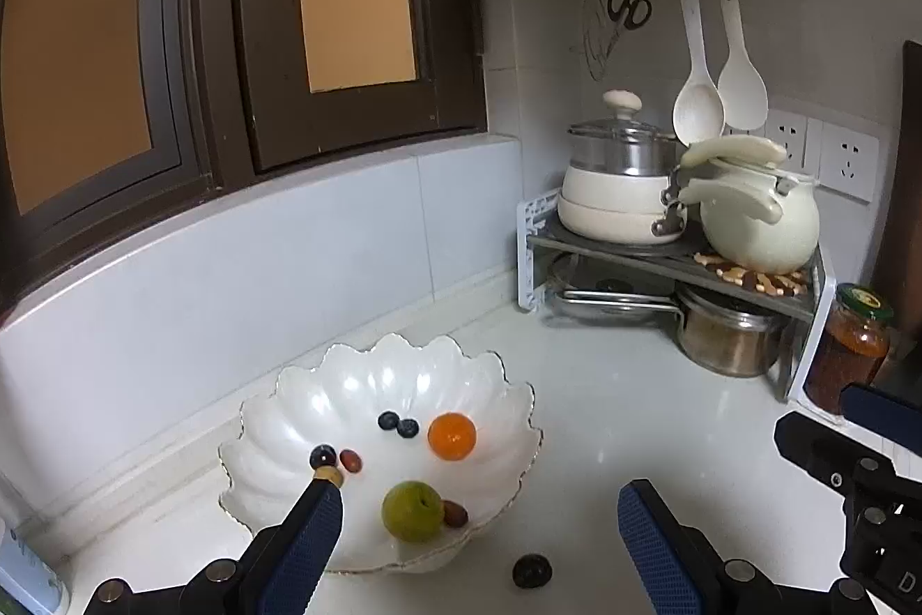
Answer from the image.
To pick up the green apple, how wide is it across? Tell me briefly.
The green apple measures 4.7 cm across.
In this picture, how far from the camera is the green apple? Tell me briefly.
Seen from the camera, the green apple lies at a depth of 30.1 cm.
